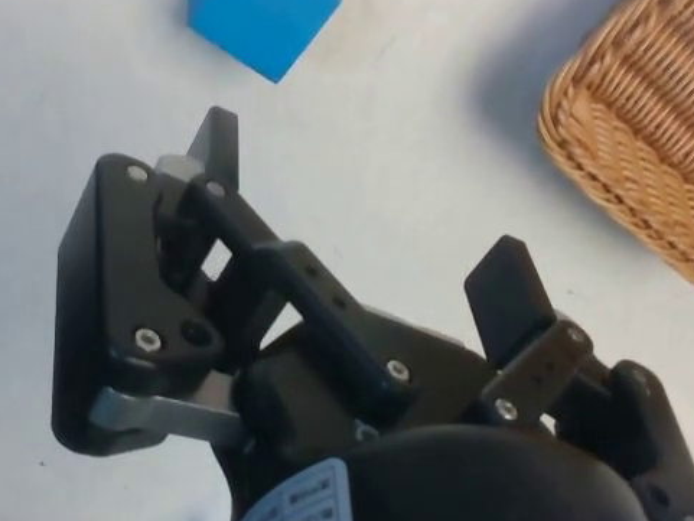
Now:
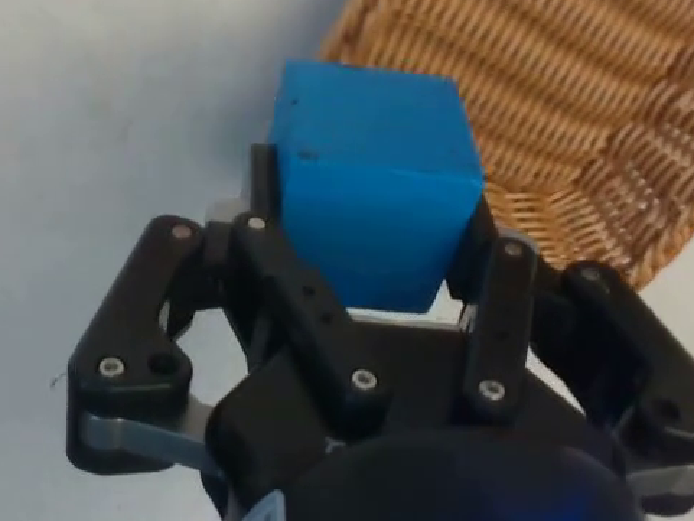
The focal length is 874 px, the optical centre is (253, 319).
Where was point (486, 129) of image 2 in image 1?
[690, 121]
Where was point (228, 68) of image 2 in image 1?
[499, 12]
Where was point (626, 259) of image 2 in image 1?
out of view
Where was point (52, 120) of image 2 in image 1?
[329, 21]
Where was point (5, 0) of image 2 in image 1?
out of view
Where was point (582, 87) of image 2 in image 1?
out of view
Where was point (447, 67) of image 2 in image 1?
[685, 56]
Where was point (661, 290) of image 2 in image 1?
out of view
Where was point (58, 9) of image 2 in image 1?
out of view
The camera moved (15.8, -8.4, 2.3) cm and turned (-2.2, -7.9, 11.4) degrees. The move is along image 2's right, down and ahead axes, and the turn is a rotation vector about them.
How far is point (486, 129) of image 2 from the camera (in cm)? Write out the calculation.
Same point in image 1: (690, 121)
Lens distortion: small
With the camera's turn undone = (690, 121) rotated by (2.2, 7.9, -11.4) degrees = (801, -35)
Shift in x = 801 - 486 = 315 px
Pixels from centre = 801 - 253 = 548 px
Depth = (focal length * move right - pixels from centre * move ahead) / shift = (874 * 15.8 - 548 * 2.3) / 315 = (13809.2 - 1260.4) / 315 = 12548.8 / 315 = 39.8 cm
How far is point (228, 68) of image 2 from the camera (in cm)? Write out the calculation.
Same point in image 1: (499, 12)
Lens distortion: small
With the camera's turn undone = (499, 12) rotated by (2.2, 7.9, -11.4) degrees = (565, -99)
Shift in x = 565 - 228 = 337 px
Pixels from centre = 565 - 253 = 312 px
Depth = (focal length * move right - pixels from centre * move ahead) / shift = (874 * 15.8 - 312 * 2.3) / 337 = (13809.2 - 717.6) / 337 = 13091.6 / 337 = 38.8 cm
